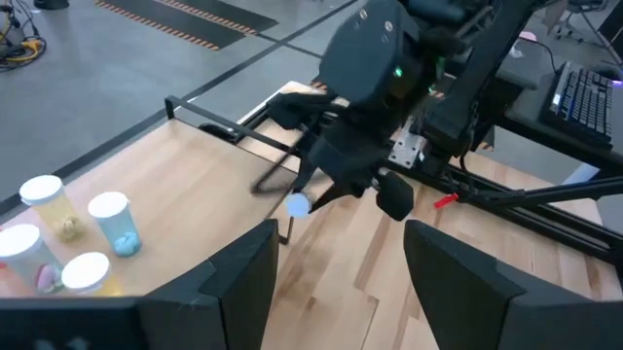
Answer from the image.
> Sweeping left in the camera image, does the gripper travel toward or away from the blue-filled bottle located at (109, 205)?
toward
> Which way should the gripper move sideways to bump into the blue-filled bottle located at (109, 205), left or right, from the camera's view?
left
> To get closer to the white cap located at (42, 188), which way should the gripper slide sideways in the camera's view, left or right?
left
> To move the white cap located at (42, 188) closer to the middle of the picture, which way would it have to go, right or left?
right
